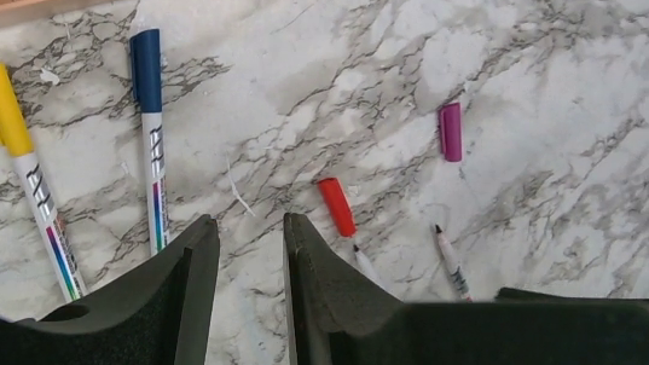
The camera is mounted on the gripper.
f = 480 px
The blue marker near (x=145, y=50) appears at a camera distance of 23 cm.
